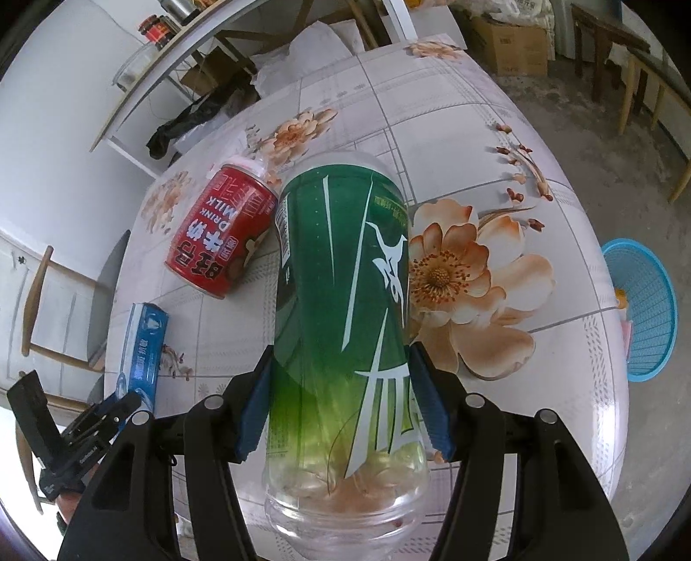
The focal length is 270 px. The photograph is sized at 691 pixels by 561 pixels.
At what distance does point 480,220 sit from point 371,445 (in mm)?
134

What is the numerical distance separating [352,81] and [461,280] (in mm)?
297

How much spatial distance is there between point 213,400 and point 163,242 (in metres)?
0.349

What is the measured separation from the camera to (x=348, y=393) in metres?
0.084

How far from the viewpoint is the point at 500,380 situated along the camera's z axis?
0.109 metres

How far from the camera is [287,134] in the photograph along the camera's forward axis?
0.914 ft

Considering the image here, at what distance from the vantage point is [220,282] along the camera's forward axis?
0.178m

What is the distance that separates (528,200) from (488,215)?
1.25 inches

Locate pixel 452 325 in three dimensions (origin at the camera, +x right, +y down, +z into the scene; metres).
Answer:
(0.056, 0.023, 0.130)

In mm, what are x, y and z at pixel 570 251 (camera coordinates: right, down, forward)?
(132, -17, 114)

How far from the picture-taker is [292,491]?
71 millimetres

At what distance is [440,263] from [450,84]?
0.679 feet

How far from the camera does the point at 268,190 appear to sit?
0.182 meters

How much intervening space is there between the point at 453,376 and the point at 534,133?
228mm

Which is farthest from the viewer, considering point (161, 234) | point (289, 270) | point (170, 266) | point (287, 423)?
point (161, 234)

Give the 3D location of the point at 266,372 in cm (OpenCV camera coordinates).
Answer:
(-2.9, 3.4, 9.2)

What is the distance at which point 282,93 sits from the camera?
13.79 inches

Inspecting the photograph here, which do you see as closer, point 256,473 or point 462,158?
point 256,473

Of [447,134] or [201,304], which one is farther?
[201,304]

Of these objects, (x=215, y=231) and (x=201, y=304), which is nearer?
(x=215, y=231)

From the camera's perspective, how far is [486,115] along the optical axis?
172 millimetres

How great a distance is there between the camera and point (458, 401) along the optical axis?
0.233ft

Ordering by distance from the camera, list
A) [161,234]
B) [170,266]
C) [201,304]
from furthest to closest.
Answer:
1. [161,234]
2. [201,304]
3. [170,266]
